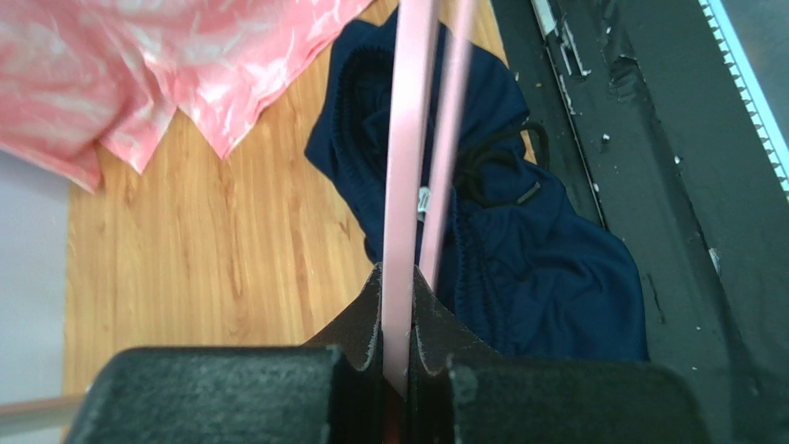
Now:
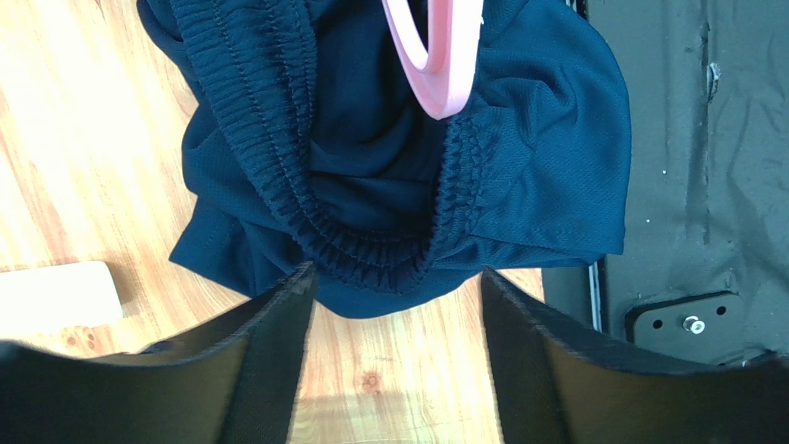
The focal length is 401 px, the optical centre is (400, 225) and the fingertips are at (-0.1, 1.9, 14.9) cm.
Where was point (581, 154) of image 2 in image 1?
[605, 312]
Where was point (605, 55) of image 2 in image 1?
[617, 248]
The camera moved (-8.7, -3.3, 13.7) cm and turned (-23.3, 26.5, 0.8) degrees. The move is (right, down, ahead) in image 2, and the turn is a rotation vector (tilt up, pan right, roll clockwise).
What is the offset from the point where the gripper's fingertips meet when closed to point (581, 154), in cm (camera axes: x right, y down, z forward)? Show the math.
Match in image 1: (605, 312)
Lens distortion: small
Without the rotation = (605, 312) rotated by (23.3, -26.5, -0.8) degrees = (402, 142)
Parallax in x = 402 - 581 = -179 px
Pixels from centre = 402 - 400 = 2 px
Depth = (focal length * move right - pixels from centre * move ahead) / parallax = (401 * (-8.7) - 2 * 13.7) / (-179) = (-3488.7 - 27.4) / (-179) = -3516.1 / (-179) = 19.6 cm
Right of the camera = (x - centre x) * depth / focal length = (581 - 400) * 19.6 / 401 = 8.8 cm
Down from the camera = (y - centre y) * depth / focal length = (154 - 225) * 19.6 / 401 = -3.5 cm
From the fingertips = (right, down, depth) - fingertips = (8.8, -3.5, 19.6) - (-0.1, 1.9, 14.9) = (8.9, -5.4, 4.7) cm
Would closing now pinch that exact spot? no
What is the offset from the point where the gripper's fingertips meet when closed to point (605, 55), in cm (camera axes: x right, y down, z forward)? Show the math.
Match in image 1: (617, 248)
Lens distortion: small
Without the rotation = (617, 248) rotated by (23.3, -26.5, -0.8) degrees = (416, 82)
Parallax in x = 416 - 605 = -189 px
Pixels from centre = 416 - 400 = 16 px
Depth = (focal length * move right - pixels from centre * move ahead) / parallax = (401 * (-8.7) - 16 * 13.7) / (-189) = (-3488.7 - 219.2) / (-189) = -3707.9 / (-189) = 19.6 cm
Right of the camera = (x - centre x) * depth / focal length = (605 - 400) * 19.6 / 401 = 10.0 cm
Down from the camera = (y - centre y) * depth / focal length = (55 - 225) * 19.6 / 401 = -8.3 cm
From the fingertips = (right, down, depth) - fingertips = (10.0, -8.3, 19.6) - (-0.1, 1.9, 14.9) = (10.1, -10.2, 4.7) cm
Would closing now pinch that exact spot? no
